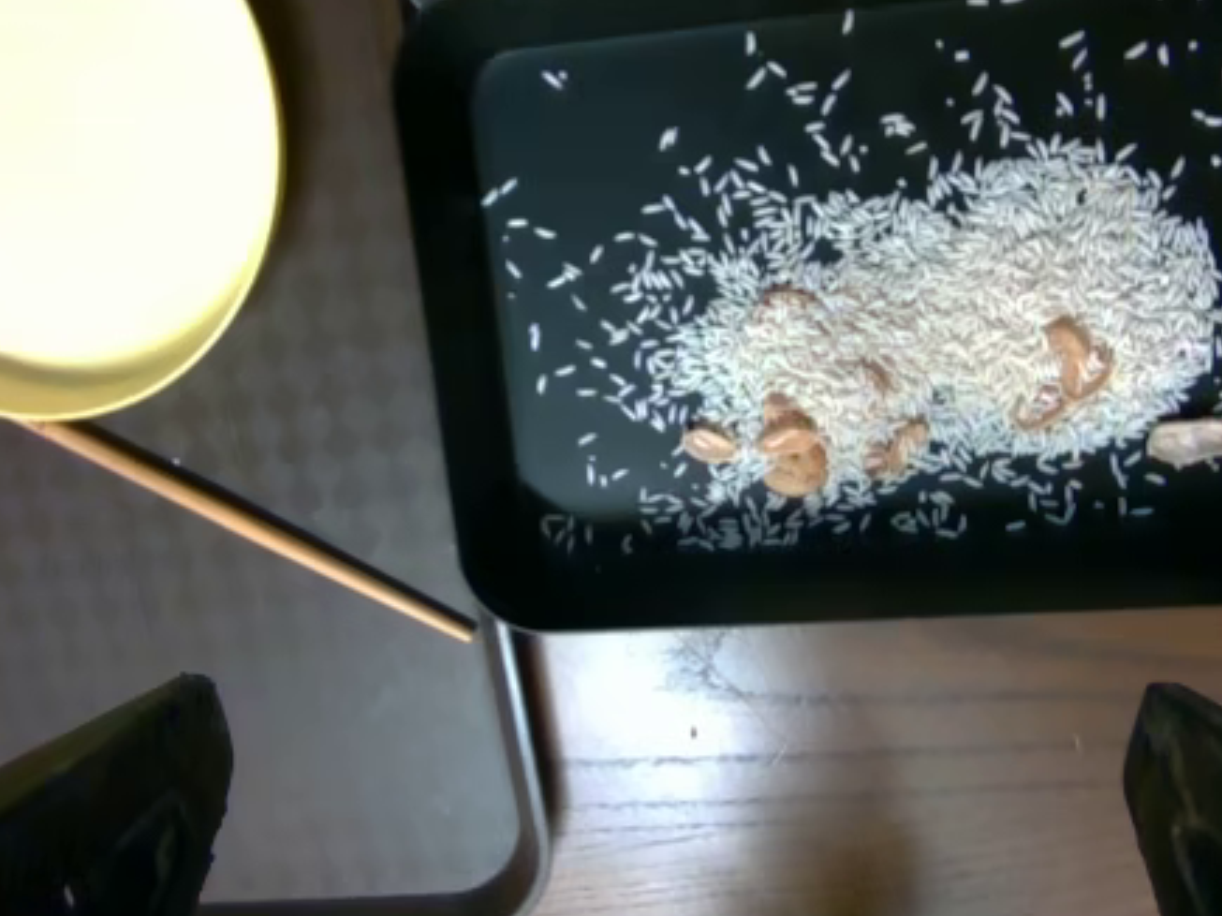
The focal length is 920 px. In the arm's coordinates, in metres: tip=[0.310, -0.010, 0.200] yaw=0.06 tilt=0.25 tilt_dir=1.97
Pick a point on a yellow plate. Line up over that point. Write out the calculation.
Yellow plate: at (29, 119)
Going straight down, the gripper lands at: (723, 412)
Gap right in the image ≈ -0.231 m
Gap up in the image ≈ 0.094 m
Image right, in the arm's axes = (cos(yaw), sin(yaw)) = (cos(0.06), sin(0.06)) = (0.998, 0.060)
Image up, in the arm's axes = (-sin(yaw), cos(yaw)) = (-0.060, 0.998)
Move = gap right × image right + gap up × image up = -0.231 × (0.998, 0.060) + 0.094 × (-0.060, 0.998) = (-0.236, 0.080) m
Target = tip + move = (0.310, -0.010) + (-0.236, 0.080) = (0.074, 0.070) m
Length of the move = √((-0.236)² + 0.080²) = 0.249 m
Lined up to begin with (within 0.02 m)? 0.249 ≥ 0.02, so no
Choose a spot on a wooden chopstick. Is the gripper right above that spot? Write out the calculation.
Wooden chopstick: at (66, 434)
Going straight down, the gripper lands at: (723, 412)
Gap right in the image ≈ -0.234 m
Gap up in the image ≈ -0.013 m
Image right, in the arm's axes = (cos(yaw), sin(yaw)) = (cos(0.06), sin(0.06)) = (0.998, 0.060)
Image up, in the arm's axes = (-sin(yaw), cos(yaw)) = (-0.060, 0.998)
Move = gap right × image right + gap up × image up = -0.234 × (0.998, 0.060) + (-0.013) × (-0.060, 0.998) = (-0.233, -0.027) m
Target = tip + move = (0.310, -0.010) + (-0.233, -0.027) = (0.077, -0.037) m
Length of the move = √((-0.233)² + (-0.027)²) = 0.235 m
Lined up (within 0.02 m)? 0.235 ≥ 0.02, so no
